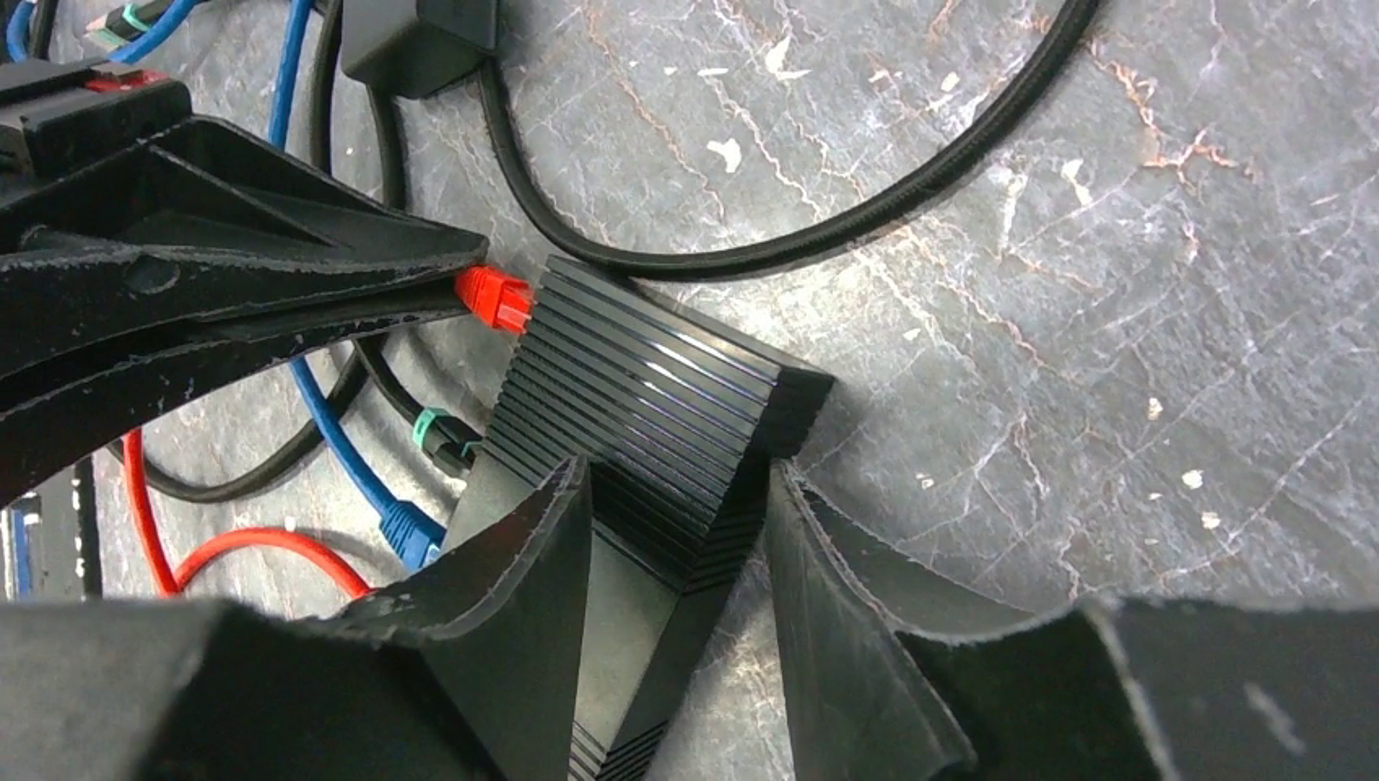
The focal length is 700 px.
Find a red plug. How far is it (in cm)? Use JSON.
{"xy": [495, 293], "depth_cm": 18.8}
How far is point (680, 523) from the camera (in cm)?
14.2
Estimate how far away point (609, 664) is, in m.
0.150
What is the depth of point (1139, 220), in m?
0.128
